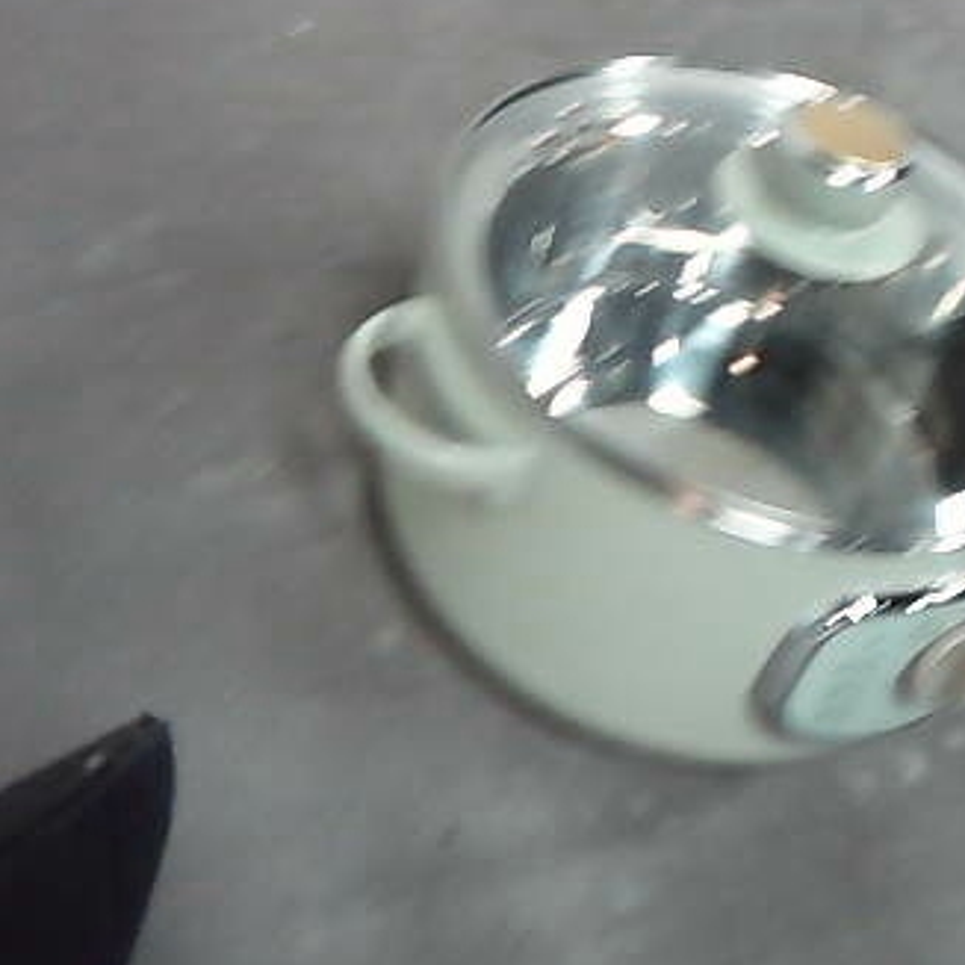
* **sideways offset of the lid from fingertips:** Right by 3.9 centimetres.
